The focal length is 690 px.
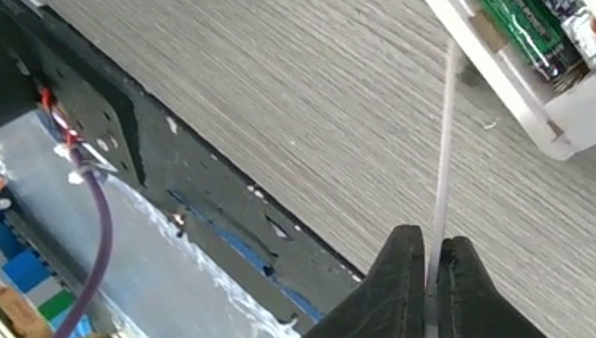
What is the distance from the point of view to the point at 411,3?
15.9cm

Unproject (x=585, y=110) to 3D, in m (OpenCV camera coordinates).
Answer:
(0.049, -0.010, 0.110)

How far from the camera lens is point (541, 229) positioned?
0.169m

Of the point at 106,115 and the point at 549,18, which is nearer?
the point at 549,18

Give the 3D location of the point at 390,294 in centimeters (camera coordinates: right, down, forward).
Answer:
(1.4, 1.8, 9.9)

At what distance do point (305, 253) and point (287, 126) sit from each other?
0.077 m

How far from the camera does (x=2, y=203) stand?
814 millimetres

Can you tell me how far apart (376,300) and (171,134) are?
25.2 cm

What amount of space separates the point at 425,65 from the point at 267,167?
123 millimetres

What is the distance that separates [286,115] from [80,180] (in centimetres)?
28.2

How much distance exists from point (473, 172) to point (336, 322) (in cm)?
9.8

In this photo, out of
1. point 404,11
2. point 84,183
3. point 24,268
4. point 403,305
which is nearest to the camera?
point 403,305

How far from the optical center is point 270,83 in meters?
0.235

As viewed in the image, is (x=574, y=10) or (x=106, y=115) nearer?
(x=574, y=10)

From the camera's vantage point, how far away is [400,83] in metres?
0.180

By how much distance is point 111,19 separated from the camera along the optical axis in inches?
12.30

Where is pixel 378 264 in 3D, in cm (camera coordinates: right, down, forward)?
(1.4, 1.6, 11.5)

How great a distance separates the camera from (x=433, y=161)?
18.8 cm

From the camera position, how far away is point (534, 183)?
16.1 cm

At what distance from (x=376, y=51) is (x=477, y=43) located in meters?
0.063

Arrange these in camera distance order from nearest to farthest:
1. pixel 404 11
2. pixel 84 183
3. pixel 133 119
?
pixel 404 11
pixel 133 119
pixel 84 183

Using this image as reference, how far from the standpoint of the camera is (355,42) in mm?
185

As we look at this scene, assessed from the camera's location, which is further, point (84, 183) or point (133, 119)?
point (84, 183)
